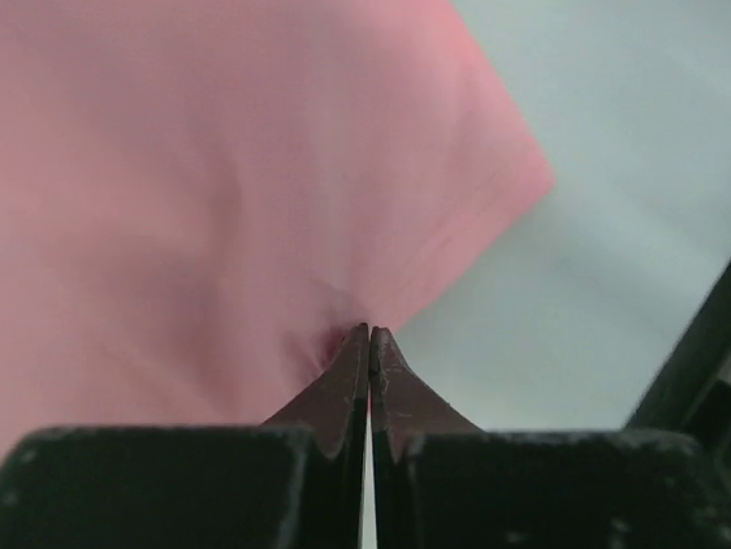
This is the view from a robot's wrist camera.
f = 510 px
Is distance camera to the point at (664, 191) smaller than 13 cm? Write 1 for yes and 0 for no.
0
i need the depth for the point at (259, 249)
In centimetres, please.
17.4 cm.
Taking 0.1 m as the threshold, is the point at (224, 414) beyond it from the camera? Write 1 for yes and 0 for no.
1
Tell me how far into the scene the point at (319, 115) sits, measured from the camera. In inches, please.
6.8 in.
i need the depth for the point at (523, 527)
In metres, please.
0.030 m.
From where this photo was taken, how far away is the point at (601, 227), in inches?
7.6 in.
